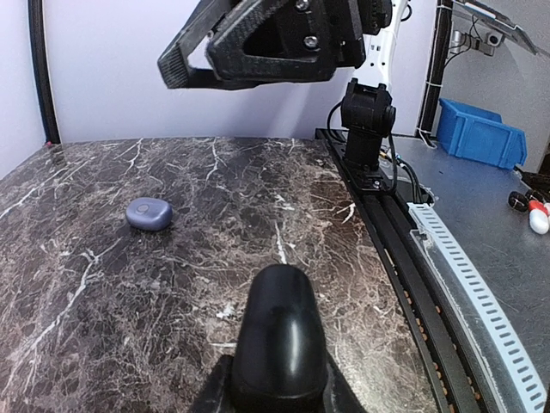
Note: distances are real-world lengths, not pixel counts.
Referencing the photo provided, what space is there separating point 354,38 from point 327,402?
0.565 ft

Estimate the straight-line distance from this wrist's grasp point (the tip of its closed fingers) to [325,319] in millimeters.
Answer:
173

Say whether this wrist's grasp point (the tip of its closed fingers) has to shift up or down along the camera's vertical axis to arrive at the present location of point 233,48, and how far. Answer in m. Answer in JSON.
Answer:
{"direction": "up", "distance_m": 0.116}

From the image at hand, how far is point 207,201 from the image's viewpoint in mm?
408

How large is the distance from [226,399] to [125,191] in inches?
16.57

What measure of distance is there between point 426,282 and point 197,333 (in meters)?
0.247

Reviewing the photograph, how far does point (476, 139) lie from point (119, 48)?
87.9 centimetres

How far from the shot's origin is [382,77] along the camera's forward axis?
1.339 ft

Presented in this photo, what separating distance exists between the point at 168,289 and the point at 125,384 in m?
0.106

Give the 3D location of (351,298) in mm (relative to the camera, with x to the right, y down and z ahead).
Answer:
(82, 89, 271)

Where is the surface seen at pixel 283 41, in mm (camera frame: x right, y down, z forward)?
(8, -85, 135)

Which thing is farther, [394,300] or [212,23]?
[394,300]

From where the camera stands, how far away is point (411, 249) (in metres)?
0.336

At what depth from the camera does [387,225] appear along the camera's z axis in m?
0.375

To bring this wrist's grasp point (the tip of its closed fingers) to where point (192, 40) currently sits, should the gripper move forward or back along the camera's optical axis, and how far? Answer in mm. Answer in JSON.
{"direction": "forward", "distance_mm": 37}

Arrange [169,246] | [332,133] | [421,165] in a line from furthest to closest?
[332,133]
[421,165]
[169,246]

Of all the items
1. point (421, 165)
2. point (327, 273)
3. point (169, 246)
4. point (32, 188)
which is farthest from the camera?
point (421, 165)

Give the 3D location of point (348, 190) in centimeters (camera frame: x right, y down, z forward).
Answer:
(12.6, -2.7, 45.0)

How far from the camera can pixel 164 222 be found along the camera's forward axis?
1.129 ft

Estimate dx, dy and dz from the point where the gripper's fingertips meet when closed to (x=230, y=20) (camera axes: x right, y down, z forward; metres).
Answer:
(-0.017, -0.128, 0.008)

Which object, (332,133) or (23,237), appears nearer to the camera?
(23,237)

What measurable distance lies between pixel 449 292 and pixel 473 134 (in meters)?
0.496

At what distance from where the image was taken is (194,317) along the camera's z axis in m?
0.248

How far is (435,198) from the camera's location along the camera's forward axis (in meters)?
0.439

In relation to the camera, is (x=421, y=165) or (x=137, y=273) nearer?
(x=137, y=273)

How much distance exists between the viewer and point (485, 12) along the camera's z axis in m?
0.422

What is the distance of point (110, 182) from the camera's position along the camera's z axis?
44.5 cm
